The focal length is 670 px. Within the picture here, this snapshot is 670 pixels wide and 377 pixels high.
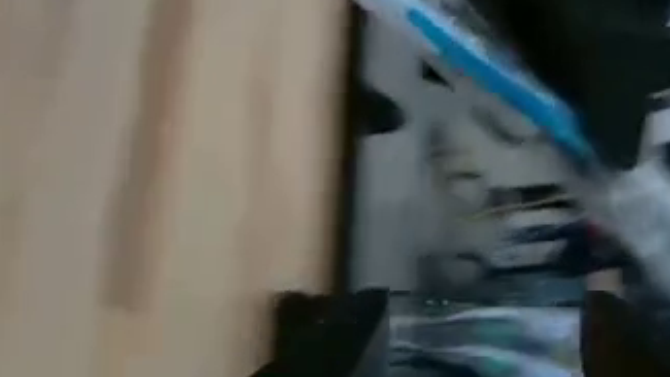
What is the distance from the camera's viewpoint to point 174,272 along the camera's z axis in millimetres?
378

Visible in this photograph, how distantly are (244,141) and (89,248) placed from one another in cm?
14.7

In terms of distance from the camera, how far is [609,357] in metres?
0.09

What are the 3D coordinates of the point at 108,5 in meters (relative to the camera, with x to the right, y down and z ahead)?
(-0.113, -0.093, 0.360)

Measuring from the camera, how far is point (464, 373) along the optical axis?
1.509 ft

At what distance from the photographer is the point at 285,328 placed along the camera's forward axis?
1.494ft

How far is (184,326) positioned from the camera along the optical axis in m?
0.38

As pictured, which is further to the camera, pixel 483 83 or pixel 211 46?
pixel 211 46

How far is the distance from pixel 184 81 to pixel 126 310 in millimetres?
138

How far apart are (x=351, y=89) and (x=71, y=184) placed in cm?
32.2

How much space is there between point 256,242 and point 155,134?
0.349 ft

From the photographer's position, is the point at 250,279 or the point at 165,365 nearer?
the point at 165,365

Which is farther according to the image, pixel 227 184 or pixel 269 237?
pixel 269 237

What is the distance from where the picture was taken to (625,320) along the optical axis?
87 millimetres

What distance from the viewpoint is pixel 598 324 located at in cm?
9.2

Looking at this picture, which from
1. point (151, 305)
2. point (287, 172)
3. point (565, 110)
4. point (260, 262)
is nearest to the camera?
point (565, 110)

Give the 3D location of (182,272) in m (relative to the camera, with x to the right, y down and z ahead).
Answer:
(-0.083, 0.047, 0.385)

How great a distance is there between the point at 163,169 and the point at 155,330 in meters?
0.09

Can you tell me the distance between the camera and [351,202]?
0.56 metres

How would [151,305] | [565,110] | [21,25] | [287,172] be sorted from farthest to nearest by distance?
[287,172] → [151,305] → [21,25] → [565,110]

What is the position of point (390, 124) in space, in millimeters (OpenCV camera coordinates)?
(54, -60, 631)

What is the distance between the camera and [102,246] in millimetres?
337

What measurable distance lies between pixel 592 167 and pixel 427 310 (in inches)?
11.60
